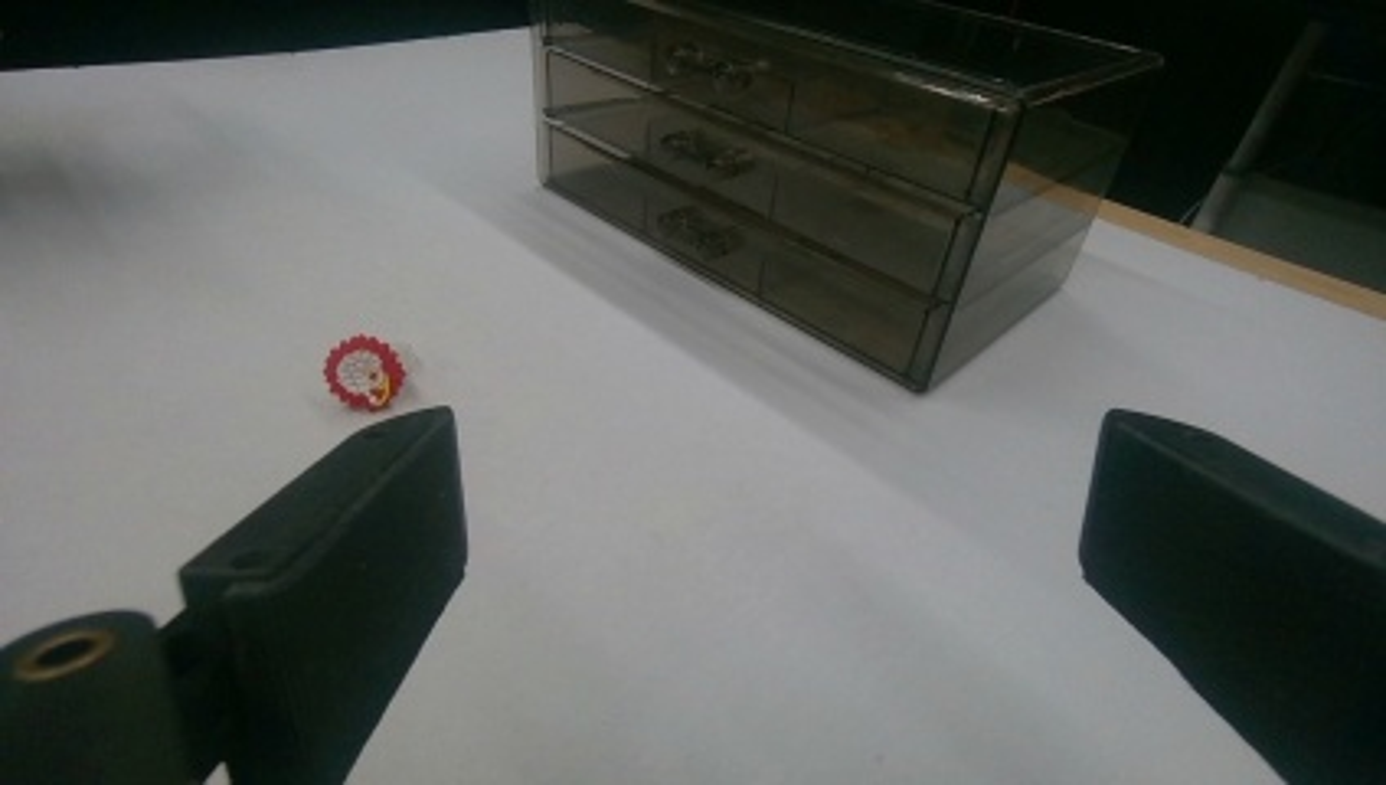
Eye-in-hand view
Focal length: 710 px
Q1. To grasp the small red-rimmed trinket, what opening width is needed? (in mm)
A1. ~22 mm

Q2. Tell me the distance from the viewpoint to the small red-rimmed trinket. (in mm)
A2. ~220 mm

